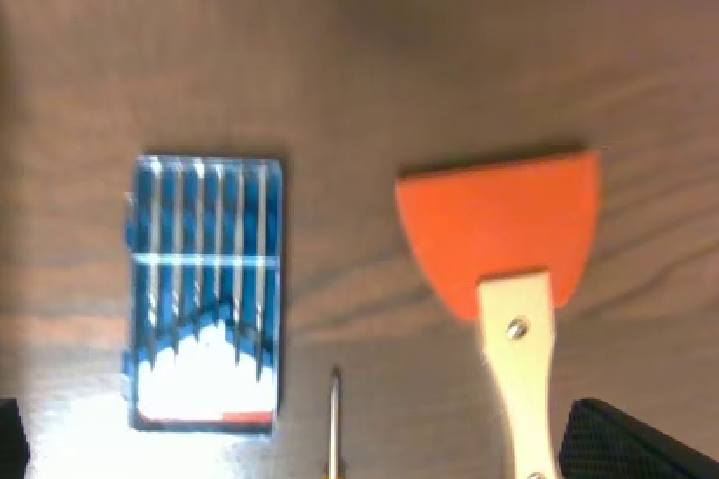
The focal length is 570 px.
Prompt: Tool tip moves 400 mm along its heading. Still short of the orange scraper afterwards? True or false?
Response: false

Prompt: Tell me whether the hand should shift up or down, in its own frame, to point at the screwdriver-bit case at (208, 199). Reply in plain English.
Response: In the gripper's frame, the vertical direction toward the screwdriver-bit case at (208, 199) is down.

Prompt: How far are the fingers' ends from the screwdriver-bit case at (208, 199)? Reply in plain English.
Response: The distance from the fingertips to the screwdriver-bit case is 193 mm.

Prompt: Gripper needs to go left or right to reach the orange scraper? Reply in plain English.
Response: Relative to my fingers, the orange scraper is on my right.

